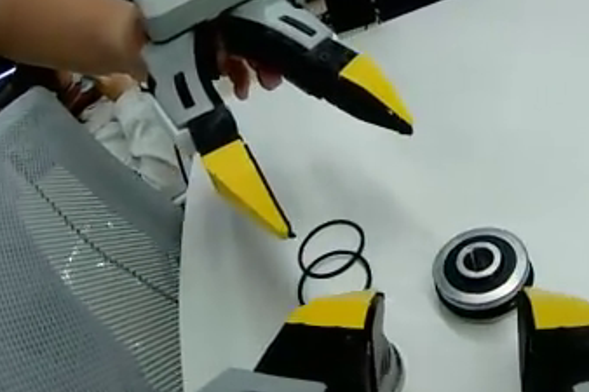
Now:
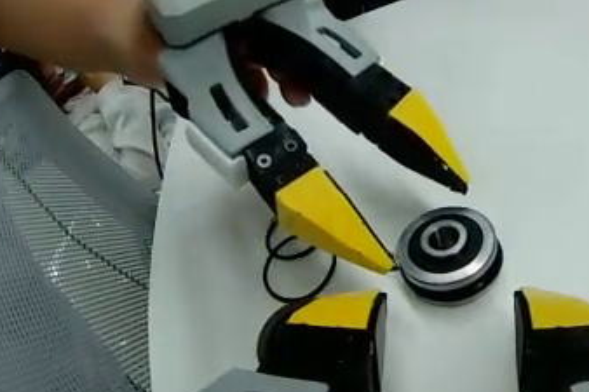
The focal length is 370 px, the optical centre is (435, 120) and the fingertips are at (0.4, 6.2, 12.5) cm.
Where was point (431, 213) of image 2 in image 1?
[465, 234]
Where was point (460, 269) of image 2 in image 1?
[494, 290]
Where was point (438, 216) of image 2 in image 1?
[472, 238]
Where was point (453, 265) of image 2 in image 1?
[487, 286]
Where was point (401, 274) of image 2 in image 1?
[437, 293]
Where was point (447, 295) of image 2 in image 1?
[479, 314]
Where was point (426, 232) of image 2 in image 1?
[460, 253]
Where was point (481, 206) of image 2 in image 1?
[510, 225]
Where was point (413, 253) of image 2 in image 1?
[449, 273]
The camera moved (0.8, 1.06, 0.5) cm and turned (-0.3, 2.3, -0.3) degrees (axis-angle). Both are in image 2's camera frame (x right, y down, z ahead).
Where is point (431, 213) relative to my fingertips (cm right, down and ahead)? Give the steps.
In image 1: (465, 234)
Lens distortion: too large to triangulate
Depth by eye ≈ 16.2 cm
Right of the camera = (x - centre x) * depth / focal length = (431 - 435) * 16.2 / 370 = -0.2 cm
Down from the camera = (y - centre y) * depth / focal length = (213 - 120) * 16.2 / 370 = 4.1 cm
From the fingertips = (right, down, depth) - fingertips = (-0.2, 4.1, 16.2) - (0.4, 6.2, 12.5) = (-0.6, -2.1, 3.7) cm
Between the fingers? no
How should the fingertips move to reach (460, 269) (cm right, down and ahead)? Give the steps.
In image 1: (494, 290)
Lens distortion: too large to triangulate
Depth by eye ≈ 13.4 cm
Right of the camera ≈ 1.0 cm
Down from the camera ≈ 5.7 cm
From the fingertips = (right, down, depth) - fingertips = (1.0, 5.7, 13.4) - (0.4, 6.2, 12.5) = (0.6, -0.5, 0.9) cm
Between the fingers? maybe
